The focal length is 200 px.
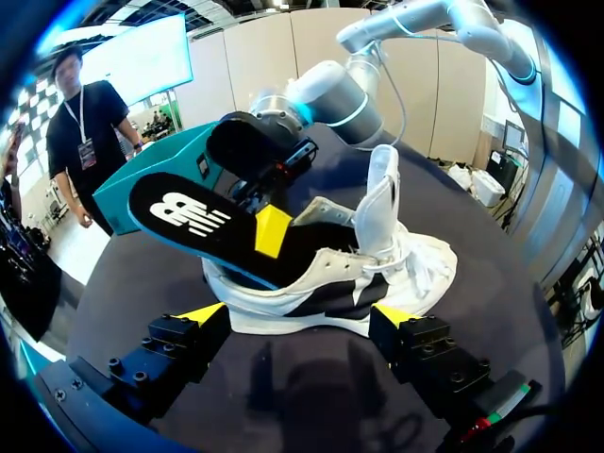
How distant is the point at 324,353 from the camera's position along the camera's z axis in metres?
0.182

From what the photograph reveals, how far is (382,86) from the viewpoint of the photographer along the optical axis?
154.5 cm

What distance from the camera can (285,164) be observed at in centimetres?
19.9

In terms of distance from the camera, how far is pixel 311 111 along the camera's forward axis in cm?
27.8

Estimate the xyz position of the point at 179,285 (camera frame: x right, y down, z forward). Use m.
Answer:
(-0.185, 0.084, 0.260)

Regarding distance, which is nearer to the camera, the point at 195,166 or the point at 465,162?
the point at 195,166

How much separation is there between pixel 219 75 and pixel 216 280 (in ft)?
8.339

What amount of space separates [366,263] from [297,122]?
0.733 ft

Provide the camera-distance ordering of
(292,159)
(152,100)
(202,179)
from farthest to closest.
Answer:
(152,100), (202,179), (292,159)

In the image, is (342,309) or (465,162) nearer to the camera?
(342,309)

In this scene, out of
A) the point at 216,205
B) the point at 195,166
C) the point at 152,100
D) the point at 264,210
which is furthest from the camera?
the point at 152,100

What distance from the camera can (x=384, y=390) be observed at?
0.140 metres

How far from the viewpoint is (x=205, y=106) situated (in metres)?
1.903

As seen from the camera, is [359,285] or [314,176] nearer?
[359,285]

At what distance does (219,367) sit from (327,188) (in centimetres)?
37.5

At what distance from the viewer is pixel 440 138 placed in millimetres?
1887

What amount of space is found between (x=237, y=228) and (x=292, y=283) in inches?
2.46

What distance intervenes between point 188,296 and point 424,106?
2610 mm

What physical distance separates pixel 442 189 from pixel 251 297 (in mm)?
473

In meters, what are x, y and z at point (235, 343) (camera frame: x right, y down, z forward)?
(-0.074, 0.129, 0.196)

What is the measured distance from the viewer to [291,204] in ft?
1.254

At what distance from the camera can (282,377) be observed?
16.4 cm

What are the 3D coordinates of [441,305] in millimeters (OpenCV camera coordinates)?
(181, 95, 197)
